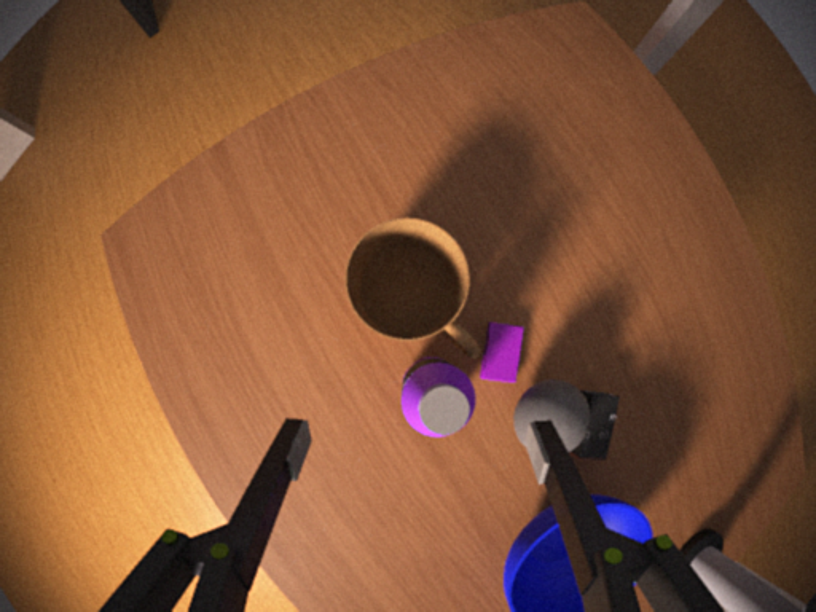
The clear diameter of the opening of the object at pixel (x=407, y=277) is 8.3 cm.
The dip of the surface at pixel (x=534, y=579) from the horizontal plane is 46 deg.
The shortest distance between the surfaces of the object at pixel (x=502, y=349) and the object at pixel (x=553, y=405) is 1.2 cm.
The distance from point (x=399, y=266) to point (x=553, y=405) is 17.6 cm.
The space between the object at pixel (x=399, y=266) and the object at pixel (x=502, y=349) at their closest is 2.3 cm.
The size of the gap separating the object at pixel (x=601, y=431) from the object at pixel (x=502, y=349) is 7.2 cm.
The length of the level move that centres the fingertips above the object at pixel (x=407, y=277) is 7.2 cm.
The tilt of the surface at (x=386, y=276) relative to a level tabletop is 0 deg.
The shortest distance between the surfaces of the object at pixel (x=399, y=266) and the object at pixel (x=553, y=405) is 5.5 cm.
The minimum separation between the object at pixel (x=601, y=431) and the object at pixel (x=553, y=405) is 0.8 cm.
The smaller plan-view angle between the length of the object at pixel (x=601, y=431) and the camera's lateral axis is 81 deg.
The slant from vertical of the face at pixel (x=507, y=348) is 90 deg.
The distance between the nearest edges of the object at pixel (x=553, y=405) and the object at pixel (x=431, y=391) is 4.6 cm.
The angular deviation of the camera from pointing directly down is 4 deg.
